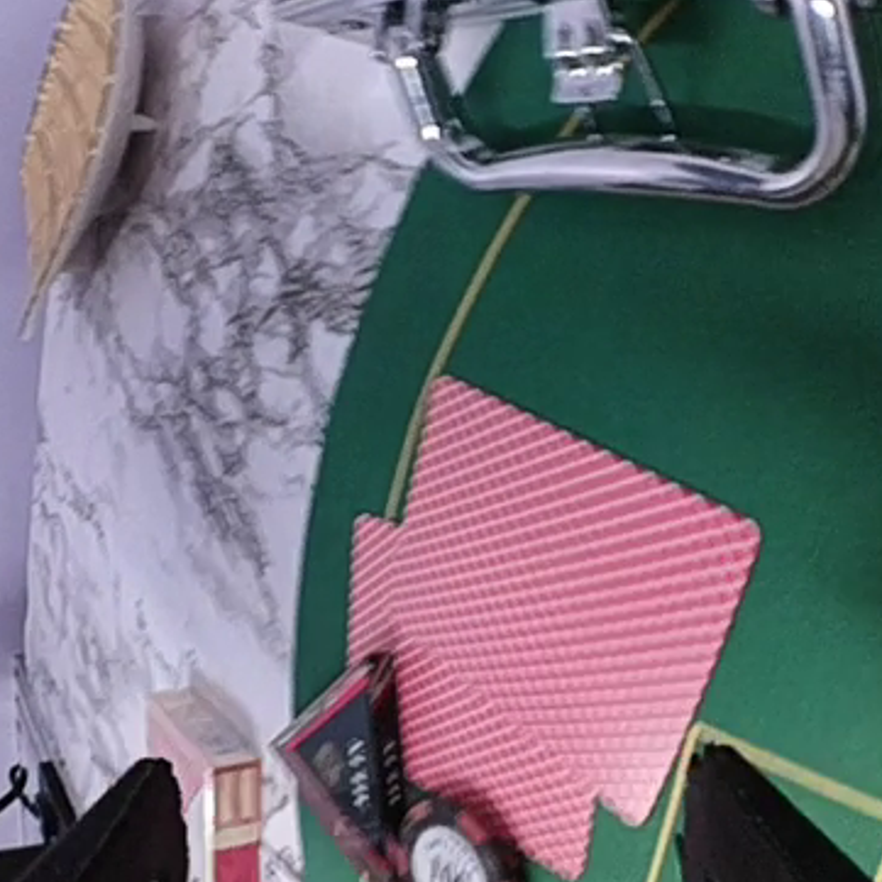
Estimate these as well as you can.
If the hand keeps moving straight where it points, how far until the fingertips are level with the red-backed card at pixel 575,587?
Around 6.3 cm
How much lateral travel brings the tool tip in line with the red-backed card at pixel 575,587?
Right by 2.8 cm
